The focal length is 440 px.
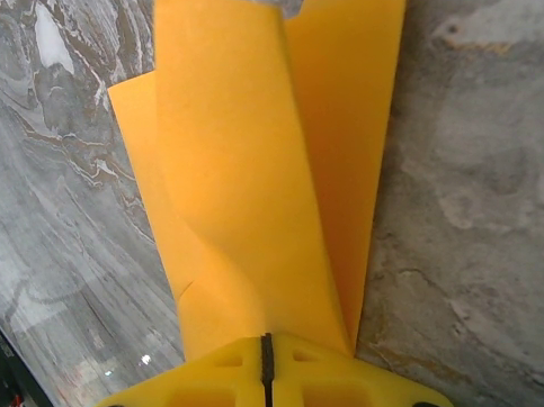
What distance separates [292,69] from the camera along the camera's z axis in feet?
0.20

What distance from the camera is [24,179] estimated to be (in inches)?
7.32

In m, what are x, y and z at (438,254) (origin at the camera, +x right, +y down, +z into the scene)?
(0.022, 0.007, 0.060)

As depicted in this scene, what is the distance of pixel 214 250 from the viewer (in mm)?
92

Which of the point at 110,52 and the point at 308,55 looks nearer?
the point at 308,55

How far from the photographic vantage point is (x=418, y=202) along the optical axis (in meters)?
0.06

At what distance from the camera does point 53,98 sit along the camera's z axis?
132mm

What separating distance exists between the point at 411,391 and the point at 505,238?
2.9 centimetres

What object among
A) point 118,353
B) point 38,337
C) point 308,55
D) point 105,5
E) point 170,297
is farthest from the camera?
point 38,337

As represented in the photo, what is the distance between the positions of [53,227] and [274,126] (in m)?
0.15

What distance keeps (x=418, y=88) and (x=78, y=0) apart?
0.281 feet

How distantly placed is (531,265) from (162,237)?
84 mm

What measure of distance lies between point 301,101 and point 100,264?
0.12 m

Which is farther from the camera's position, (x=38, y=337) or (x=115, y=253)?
(x=38, y=337)

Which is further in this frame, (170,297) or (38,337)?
(38,337)

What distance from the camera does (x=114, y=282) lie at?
0.505 feet

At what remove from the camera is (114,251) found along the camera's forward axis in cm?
14.2

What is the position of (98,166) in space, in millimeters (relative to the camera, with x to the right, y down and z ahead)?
(-50, -11, 126)

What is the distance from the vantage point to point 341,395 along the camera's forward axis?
0.07 m

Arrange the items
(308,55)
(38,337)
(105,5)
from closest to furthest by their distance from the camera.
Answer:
(308,55) < (105,5) < (38,337)

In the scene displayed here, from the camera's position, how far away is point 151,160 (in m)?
0.10

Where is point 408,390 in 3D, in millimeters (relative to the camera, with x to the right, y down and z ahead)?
(21, 28, 67)

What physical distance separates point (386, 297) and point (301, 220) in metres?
0.02
